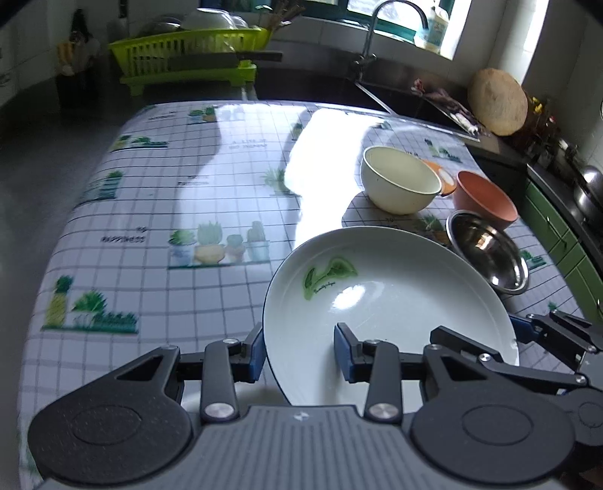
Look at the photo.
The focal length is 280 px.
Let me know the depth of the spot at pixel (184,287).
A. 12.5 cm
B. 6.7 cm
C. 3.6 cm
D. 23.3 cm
D.

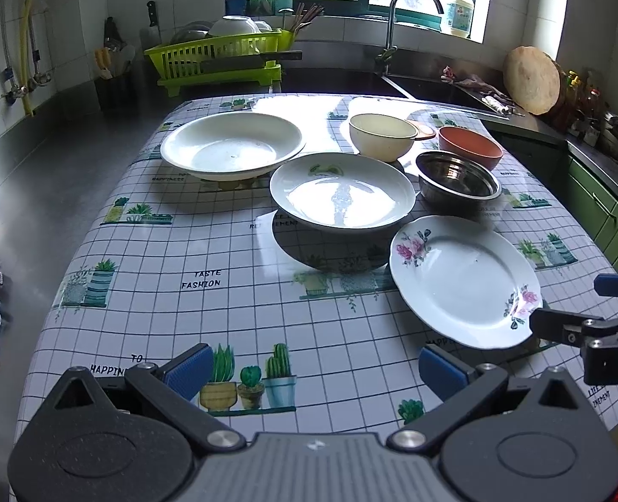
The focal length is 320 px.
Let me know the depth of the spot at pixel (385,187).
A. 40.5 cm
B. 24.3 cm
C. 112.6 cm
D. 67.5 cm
A.

